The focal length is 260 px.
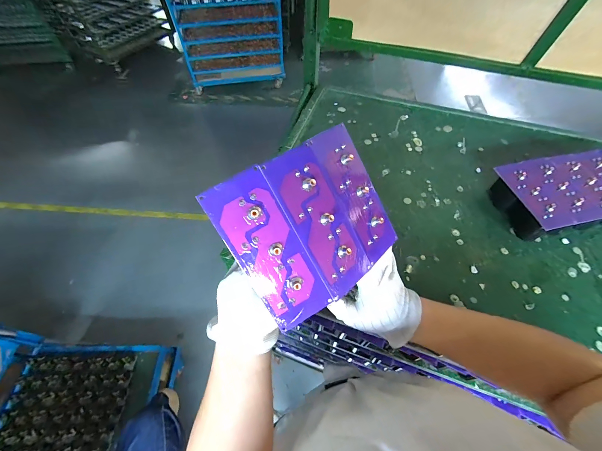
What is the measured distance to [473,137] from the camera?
601mm

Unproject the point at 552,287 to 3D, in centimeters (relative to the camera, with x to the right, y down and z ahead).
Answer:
(39.9, 9.8, 41.8)

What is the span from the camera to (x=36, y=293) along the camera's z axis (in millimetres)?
1413

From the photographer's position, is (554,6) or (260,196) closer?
(260,196)

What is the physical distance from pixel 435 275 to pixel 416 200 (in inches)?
6.20

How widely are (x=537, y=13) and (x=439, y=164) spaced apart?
0.929 ft

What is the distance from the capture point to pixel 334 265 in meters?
0.242

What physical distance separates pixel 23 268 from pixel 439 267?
2.018 metres

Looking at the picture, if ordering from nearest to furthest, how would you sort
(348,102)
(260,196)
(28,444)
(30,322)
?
(260,196)
(348,102)
(28,444)
(30,322)

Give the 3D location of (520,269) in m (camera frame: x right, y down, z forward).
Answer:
(0.363, 0.073, 0.436)

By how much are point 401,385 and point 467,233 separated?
0.992ft

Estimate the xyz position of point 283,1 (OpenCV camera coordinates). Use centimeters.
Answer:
(-14.7, -191.1, 223.9)

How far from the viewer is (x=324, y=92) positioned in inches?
27.40

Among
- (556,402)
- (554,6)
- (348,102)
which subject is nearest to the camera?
(556,402)

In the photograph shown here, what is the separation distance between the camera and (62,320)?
141.1cm

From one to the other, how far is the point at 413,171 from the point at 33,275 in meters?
1.954

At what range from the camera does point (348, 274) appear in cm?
24.8

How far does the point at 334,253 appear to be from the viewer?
0.242 m

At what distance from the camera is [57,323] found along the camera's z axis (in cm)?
139.9

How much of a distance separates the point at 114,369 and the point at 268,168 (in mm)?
1281

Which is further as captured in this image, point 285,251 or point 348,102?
point 348,102

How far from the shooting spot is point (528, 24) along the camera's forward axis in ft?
1.548

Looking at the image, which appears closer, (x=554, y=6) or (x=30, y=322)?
(x=554, y=6)
